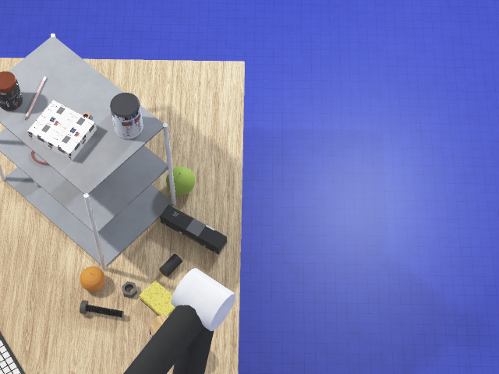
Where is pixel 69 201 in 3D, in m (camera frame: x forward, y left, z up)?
(3.025, 0.484, -0.039)

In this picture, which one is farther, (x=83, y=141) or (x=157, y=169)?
(x=157, y=169)

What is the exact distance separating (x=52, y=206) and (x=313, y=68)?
4.521ft

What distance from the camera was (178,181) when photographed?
10.562 feet

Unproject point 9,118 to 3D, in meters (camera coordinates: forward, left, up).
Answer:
(2.906, 0.617, 0.178)

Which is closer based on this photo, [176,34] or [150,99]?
[150,99]

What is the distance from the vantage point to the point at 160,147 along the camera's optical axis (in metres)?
3.36

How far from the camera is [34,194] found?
3.27 m

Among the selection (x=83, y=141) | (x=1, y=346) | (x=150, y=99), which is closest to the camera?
(x=83, y=141)

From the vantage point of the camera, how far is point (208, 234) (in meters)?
3.17

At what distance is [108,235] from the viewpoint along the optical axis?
3209mm

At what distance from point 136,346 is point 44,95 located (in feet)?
2.35

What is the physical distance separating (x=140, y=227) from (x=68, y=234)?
0.21 m

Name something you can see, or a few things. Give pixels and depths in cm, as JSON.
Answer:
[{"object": "battery", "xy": [171, 265], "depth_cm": 313.6}, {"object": "sponge", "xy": [157, 299], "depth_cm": 309.1}]

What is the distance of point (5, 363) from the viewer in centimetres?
300.8

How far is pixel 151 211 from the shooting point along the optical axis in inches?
127.85

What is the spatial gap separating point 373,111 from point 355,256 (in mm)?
603

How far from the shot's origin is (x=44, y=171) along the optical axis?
3.07 m
